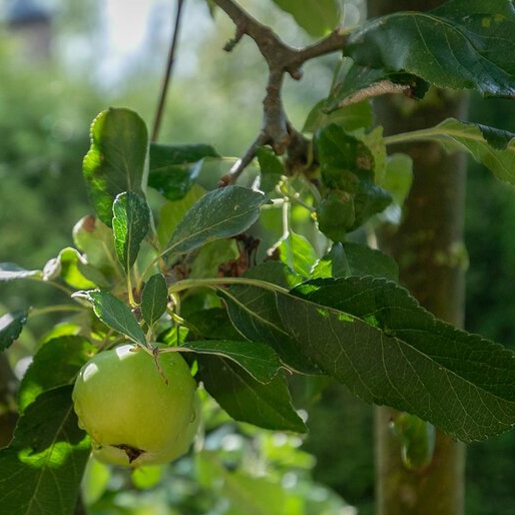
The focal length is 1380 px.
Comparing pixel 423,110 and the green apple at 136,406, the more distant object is pixel 423,110.
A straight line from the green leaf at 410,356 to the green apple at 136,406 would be 4.5 inches long.
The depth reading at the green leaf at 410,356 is 22.3 inches.
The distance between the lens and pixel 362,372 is 22.6 inches.
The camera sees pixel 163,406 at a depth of 22.7 inches.
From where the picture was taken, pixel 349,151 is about 23.8 inches away.
